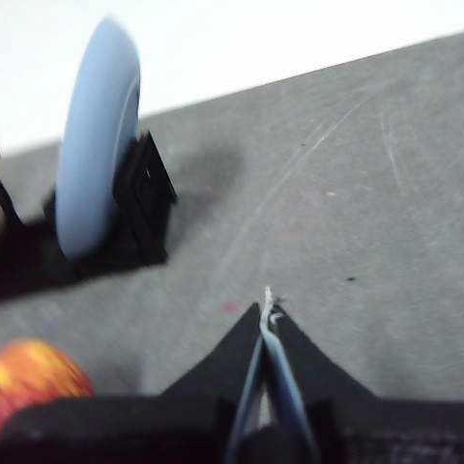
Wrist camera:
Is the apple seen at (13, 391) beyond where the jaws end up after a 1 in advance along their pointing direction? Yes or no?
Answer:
yes
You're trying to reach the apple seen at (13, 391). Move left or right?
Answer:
left
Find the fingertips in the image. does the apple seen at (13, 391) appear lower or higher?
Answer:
lower
